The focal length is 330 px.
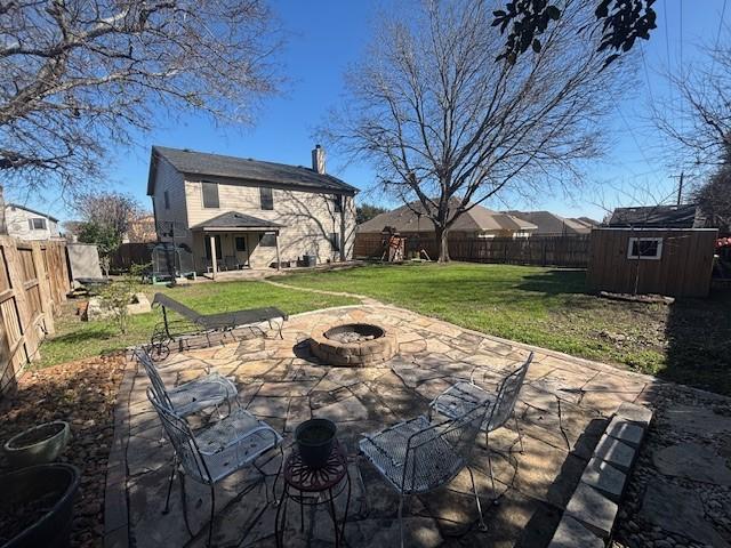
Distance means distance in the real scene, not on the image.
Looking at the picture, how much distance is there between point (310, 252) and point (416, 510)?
65.3ft

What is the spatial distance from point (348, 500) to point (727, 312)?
963 centimetres

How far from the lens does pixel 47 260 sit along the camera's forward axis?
8953 mm

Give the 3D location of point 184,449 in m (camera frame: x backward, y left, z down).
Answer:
(-2.06, 1.15, 1.11)

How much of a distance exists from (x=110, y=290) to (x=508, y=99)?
17.0 m

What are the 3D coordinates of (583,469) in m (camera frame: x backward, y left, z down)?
(-2.60, -1.74, 1.57)

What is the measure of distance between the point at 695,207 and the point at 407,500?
18.8 meters

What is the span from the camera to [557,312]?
7629 mm

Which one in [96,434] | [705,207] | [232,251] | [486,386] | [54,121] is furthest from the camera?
[232,251]

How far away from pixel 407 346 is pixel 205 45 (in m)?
8.05

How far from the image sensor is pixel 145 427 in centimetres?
328

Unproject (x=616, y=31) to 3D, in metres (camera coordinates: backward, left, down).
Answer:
(-2.11, -1.63, -1.57)

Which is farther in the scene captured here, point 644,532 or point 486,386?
point 486,386

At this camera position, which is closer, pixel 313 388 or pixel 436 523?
pixel 436 523

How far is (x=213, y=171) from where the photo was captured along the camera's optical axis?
16875 mm

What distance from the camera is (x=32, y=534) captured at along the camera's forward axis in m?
1.62

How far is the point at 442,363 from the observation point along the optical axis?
4688 mm

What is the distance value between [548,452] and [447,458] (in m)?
1.30

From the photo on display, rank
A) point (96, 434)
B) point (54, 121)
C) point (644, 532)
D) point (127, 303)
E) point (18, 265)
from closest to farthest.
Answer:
1. point (644, 532)
2. point (96, 434)
3. point (18, 265)
4. point (127, 303)
5. point (54, 121)

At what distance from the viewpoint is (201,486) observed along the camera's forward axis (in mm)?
2471

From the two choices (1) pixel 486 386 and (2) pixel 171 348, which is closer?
(1) pixel 486 386

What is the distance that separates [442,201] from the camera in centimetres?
1923

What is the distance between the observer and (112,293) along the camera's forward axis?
244 inches
